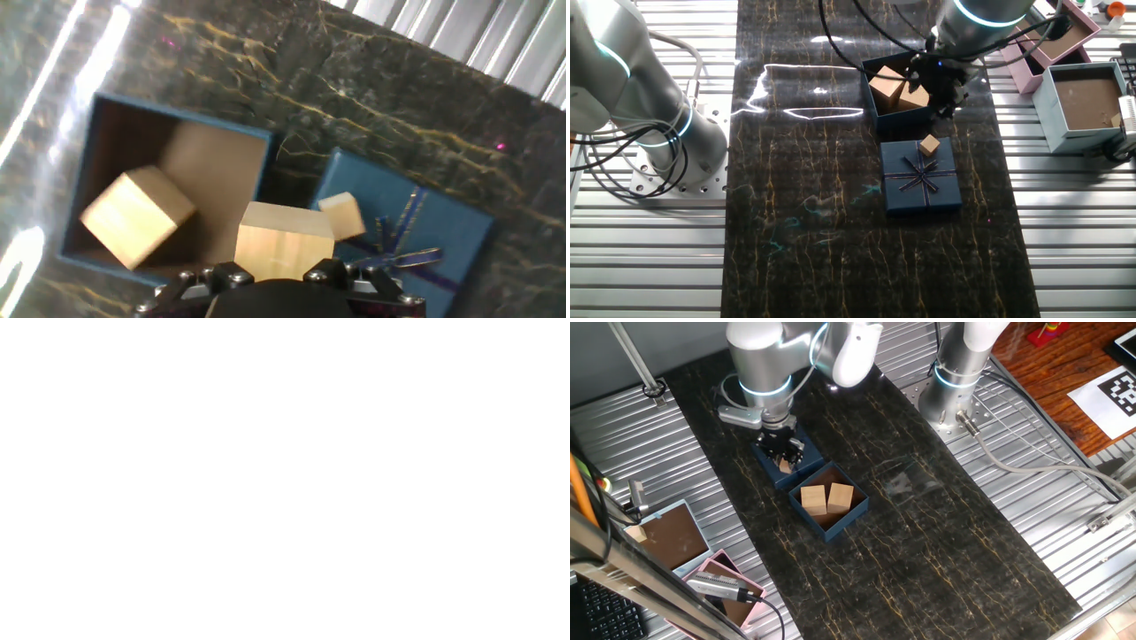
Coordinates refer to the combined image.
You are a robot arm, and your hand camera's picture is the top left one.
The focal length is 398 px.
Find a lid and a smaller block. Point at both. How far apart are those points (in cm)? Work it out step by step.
Lid: pixel (415, 230), depth ≈ 33.7 cm
Smaller block: pixel (341, 216), depth ≈ 31.0 cm
Difference in the image plane ≈ 6.8 cm
Depth difference = 33.7 - 31.0 = 2.7 cm
Total distance = sqrt(difference in the image plane^2 + depth difference^2) = sqrt(6.8^2 + 2.7^2) = 7.3 cm
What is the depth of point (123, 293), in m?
0.387
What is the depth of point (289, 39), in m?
0.363
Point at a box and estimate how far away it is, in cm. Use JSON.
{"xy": [217, 163], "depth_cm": 37.1}
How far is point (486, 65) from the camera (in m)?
0.358
